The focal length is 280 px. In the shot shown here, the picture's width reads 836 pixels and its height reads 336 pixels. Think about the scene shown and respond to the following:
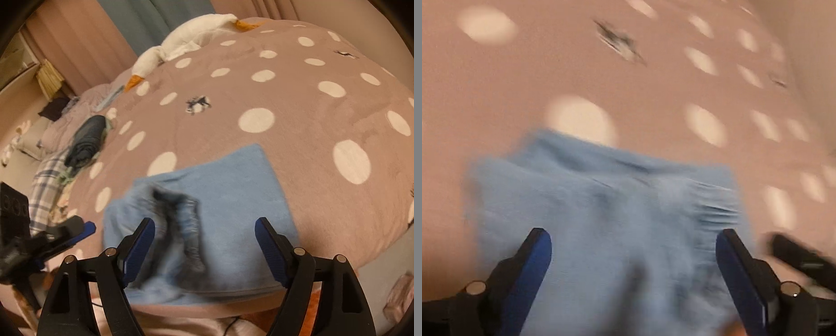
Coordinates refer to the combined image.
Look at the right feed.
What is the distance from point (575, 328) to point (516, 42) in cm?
30.4

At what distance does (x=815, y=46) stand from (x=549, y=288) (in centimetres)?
144.0

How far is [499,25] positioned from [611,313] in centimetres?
33.9

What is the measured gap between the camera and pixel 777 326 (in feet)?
0.200

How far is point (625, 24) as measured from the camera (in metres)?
0.440

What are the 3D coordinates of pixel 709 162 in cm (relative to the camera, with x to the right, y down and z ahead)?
(10.4, -0.6, 34.9)

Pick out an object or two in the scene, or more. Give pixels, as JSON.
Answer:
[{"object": "jeans", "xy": [610, 223]}]

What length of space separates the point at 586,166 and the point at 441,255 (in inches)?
5.27

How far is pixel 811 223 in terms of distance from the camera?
0.430 metres

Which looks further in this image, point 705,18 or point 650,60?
point 705,18

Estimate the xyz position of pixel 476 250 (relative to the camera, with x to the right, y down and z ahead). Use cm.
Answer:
(-10.7, 5.9, 16.7)

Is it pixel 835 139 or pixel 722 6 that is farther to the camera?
pixel 835 139

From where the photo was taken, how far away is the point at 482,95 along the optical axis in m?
0.230

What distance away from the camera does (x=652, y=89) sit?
14.63 inches

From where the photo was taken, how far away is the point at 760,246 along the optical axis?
1.044 feet

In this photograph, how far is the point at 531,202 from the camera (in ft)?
0.648

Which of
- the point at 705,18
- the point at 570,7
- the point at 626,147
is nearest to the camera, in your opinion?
the point at 626,147

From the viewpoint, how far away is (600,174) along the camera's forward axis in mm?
228
